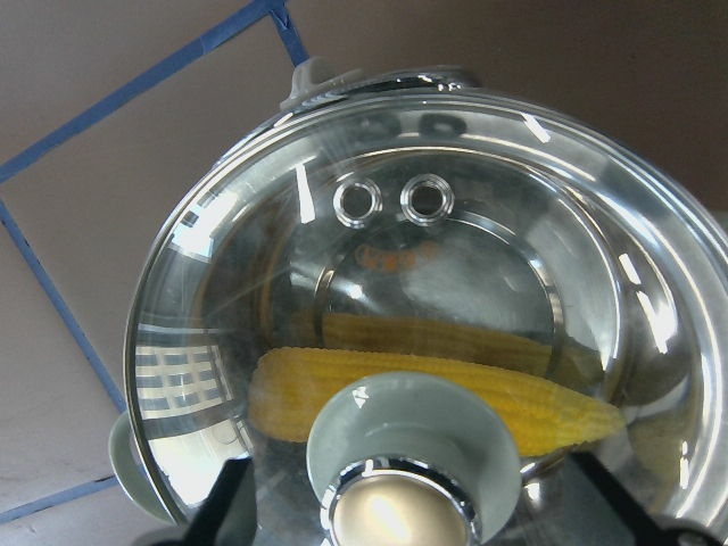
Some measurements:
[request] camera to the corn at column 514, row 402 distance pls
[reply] 239 millimeters
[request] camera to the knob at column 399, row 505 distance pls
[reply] 130 millimeters
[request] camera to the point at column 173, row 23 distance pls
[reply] 308 millimeters
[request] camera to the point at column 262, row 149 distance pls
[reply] 180 millimeters
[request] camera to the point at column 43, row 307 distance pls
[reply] 383 millimeters
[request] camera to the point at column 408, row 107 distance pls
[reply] 170 millimeters
